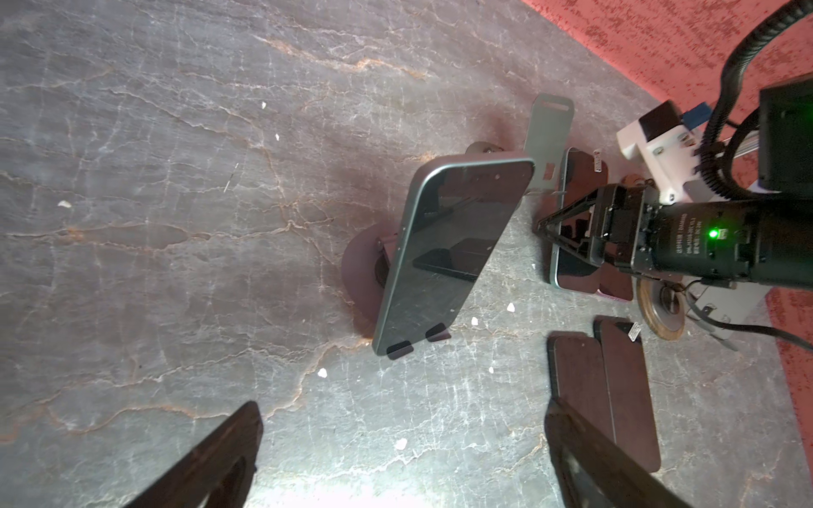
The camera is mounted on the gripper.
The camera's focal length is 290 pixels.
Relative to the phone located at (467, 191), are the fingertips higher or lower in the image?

Lower

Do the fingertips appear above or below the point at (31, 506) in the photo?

Above

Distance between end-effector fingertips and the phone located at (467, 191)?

Roughly 3.5 in

